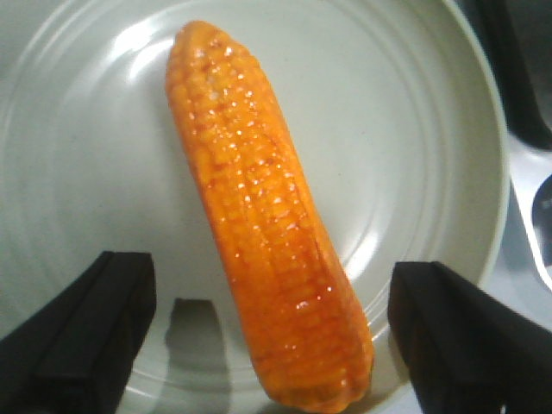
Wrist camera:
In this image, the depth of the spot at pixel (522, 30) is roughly 150 millimetres.
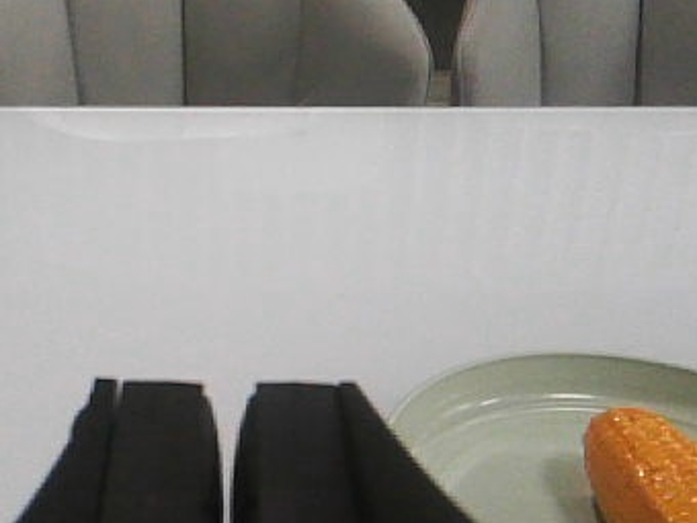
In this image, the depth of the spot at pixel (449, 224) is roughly 660 millimetres.
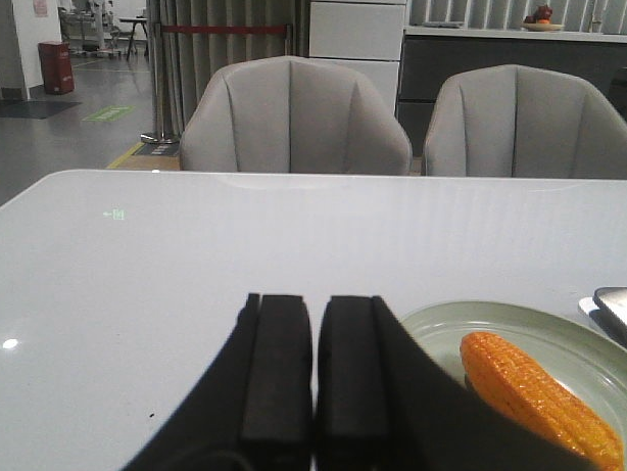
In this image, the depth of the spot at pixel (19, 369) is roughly 396 millimetres.
